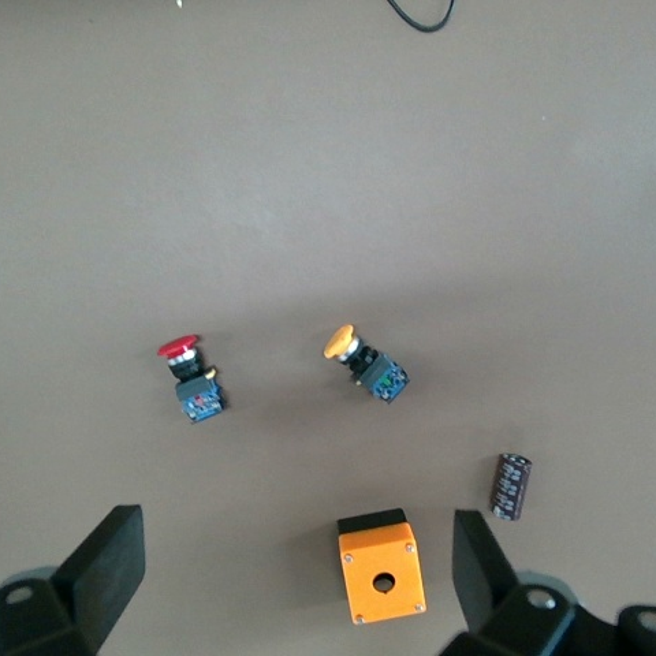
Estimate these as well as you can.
[request] Work out how far left or right the red-capped button is from the claw.
[reply] 133 millimetres left
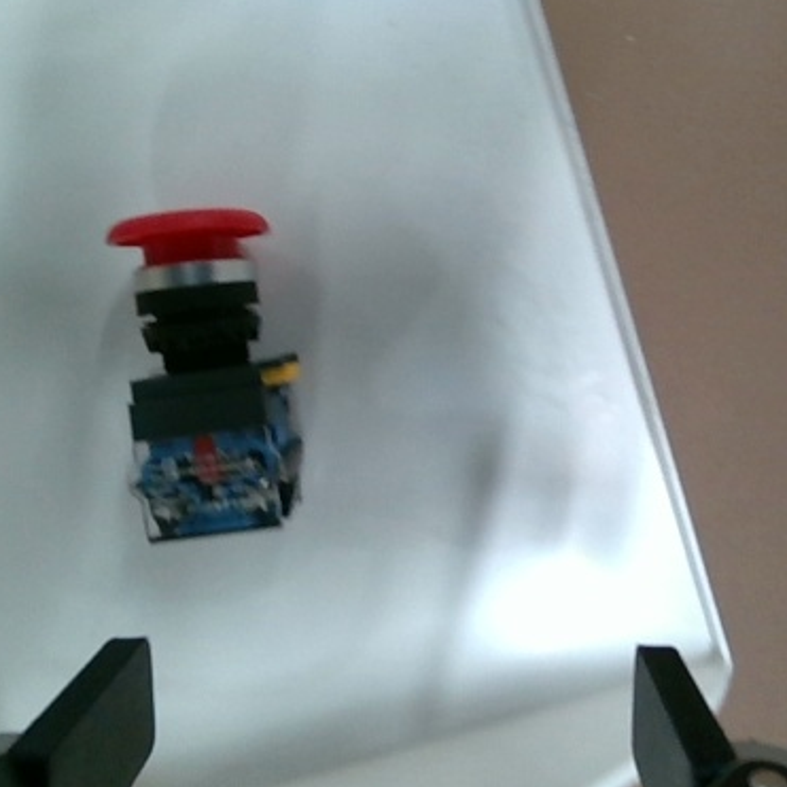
[request] Work out how far left or right the red-capped button is from the claw.
[reply] 57 millimetres left
